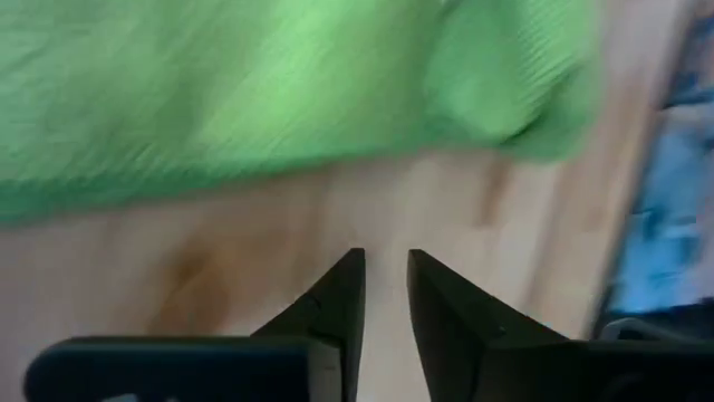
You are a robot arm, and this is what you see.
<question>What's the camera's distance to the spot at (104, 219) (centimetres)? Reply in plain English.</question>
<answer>Along the camera's viewing axis, the spot at (104, 219) is 7.8 centimetres out.</answer>
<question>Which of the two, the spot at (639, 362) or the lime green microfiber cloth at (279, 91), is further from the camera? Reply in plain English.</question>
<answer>Of the spot at (639, 362) and the lime green microfiber cloth at (279, 91), the one with the larger depth is the lime green microfiber cloth at (279, 91).</answer>
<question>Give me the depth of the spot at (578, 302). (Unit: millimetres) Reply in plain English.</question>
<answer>The spot at (578, 302) has a depth from the camera of 198 millimetres.</answer>
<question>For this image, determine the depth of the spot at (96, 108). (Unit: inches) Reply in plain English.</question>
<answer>In camera coordinates, the spot at (96, 108) has a depth of 2.7 inches.</answer>
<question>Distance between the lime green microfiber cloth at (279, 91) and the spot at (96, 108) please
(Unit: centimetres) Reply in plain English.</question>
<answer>As the crow flies, the lime green microfiber cloth at (279, 91) to the spot at (96, 108) is 3.7 centimetres.</answer>
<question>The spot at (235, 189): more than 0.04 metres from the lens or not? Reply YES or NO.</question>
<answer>YES</answer>
